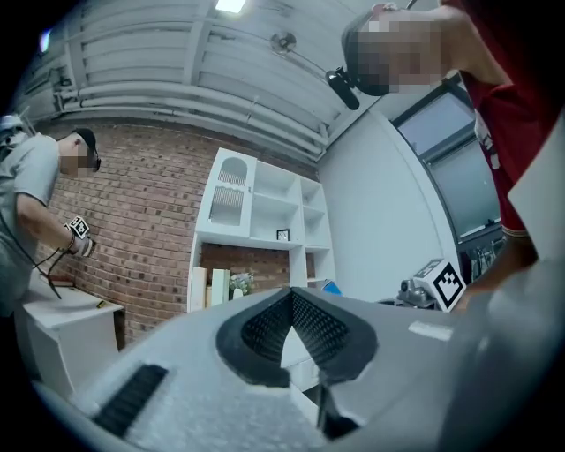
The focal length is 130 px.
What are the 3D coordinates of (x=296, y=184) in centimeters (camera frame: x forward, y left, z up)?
(123.8, -9.6, 37.7)

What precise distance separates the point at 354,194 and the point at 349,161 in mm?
499

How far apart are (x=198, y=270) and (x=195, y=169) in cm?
99.8

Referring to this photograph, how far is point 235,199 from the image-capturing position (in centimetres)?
84.0

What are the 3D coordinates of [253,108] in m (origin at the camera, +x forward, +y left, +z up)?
(1.124, 0.341, 1.231)

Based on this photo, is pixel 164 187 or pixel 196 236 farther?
pixel 164 187

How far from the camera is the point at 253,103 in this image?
110.0 centimetres

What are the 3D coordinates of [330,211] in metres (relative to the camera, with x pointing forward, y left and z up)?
(1.723, -0.593, 0.173)

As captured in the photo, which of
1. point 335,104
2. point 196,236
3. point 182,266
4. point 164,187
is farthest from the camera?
point 335,104

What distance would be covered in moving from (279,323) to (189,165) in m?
1.493

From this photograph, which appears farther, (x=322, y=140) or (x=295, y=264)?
(x=322, y=140)

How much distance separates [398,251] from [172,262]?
181.0 cm

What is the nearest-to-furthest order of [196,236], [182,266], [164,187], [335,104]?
[196,236] → [182,266] → [164,187] → [335,104]

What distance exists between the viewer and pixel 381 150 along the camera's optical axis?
1.177m

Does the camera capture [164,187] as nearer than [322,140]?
Yes

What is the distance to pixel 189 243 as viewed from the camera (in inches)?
34.20

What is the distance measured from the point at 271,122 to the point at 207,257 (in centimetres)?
162.8

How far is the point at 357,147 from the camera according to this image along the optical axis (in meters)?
1.460

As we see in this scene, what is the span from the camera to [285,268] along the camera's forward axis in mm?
1196

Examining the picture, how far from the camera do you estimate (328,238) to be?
46.26 inches

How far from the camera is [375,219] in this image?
1195 mm

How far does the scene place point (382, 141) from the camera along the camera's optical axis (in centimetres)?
116.5

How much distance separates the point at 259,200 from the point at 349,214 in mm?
1047
